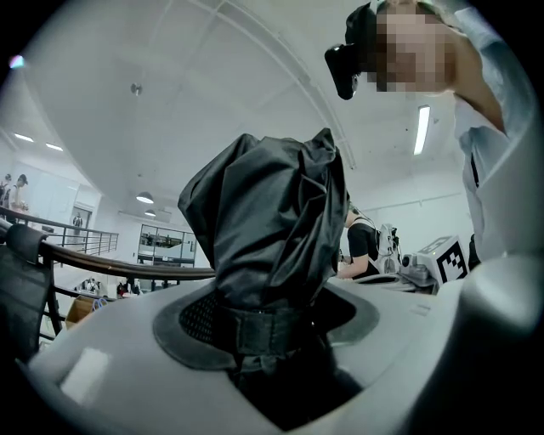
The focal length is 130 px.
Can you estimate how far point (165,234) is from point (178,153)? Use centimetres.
Just about 425.5 centimetres.

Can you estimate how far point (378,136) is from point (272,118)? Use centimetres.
Just about 255.0 centimetres.

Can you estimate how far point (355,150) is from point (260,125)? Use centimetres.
Just about 252.4 centimetres.

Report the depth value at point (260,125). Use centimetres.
Estimated at 248.6 centimetres.

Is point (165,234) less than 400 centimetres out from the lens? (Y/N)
N

